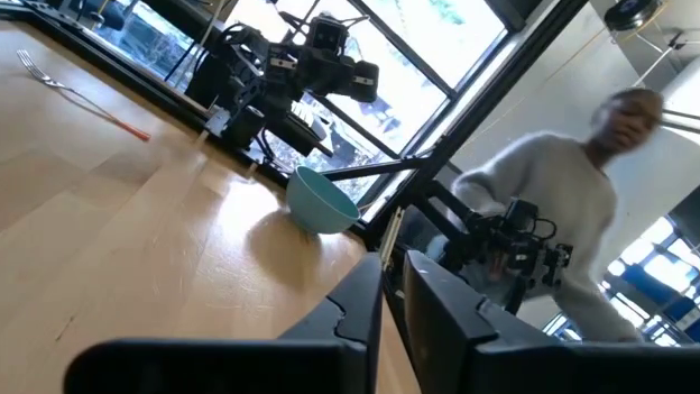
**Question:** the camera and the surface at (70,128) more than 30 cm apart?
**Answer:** Yes.

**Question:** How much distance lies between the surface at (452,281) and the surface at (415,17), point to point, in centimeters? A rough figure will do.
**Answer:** ~336 cm

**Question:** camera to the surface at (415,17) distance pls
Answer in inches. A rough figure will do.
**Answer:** It's 119 in away.

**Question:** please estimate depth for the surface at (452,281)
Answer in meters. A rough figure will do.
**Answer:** I'd estimate 0.08 m.

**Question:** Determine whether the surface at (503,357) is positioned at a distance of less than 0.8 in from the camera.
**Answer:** No.

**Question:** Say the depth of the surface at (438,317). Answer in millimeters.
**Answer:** Somewhere near 68 mm.

